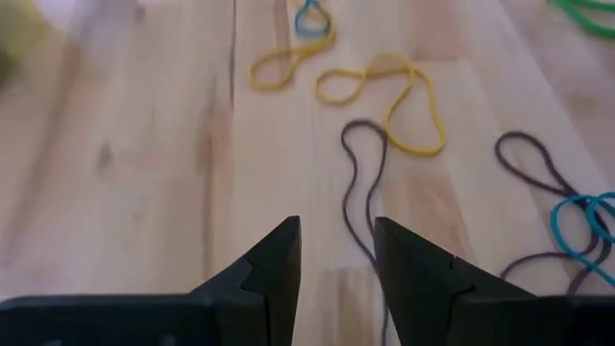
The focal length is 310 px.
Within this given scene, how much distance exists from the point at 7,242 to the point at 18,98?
11.4cm

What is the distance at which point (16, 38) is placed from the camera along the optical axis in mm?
241

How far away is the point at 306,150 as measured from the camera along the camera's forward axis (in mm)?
197

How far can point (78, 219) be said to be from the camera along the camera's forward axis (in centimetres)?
18.1

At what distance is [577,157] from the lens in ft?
0.62

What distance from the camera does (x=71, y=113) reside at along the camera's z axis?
0.712 feet

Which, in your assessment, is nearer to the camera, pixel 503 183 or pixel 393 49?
pixel 503 183

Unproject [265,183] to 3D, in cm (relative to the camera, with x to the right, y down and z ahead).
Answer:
(-2.7, 0.4, 18.8)

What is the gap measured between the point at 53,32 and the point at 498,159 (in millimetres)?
354

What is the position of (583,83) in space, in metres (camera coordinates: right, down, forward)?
(0.191, -0.065, 0.215)

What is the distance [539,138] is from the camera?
0.643ft

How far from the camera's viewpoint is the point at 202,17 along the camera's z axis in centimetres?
25.9

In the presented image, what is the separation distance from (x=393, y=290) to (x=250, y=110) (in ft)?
0.53

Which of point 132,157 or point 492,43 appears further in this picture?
point 492,43

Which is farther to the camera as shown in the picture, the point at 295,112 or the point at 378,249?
the point at 295,112

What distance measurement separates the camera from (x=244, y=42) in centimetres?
24.4

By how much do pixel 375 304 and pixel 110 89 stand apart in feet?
0.76

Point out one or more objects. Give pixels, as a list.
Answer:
- dark brown band (357, 183)
